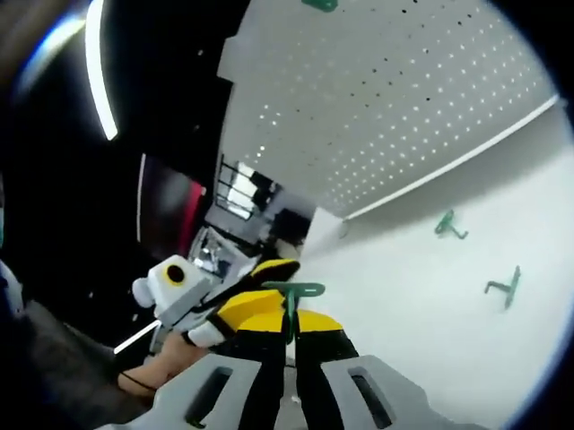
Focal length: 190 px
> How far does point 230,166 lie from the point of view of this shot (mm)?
Depth: 5047 mm.
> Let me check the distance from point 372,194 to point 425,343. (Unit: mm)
309 mm or so.
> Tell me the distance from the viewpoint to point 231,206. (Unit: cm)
Maybe 565 cm.
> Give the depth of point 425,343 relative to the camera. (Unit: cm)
Maybe 15 cm.
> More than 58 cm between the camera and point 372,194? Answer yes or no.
no
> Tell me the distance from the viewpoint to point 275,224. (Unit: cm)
Somewhere near 278 cm.
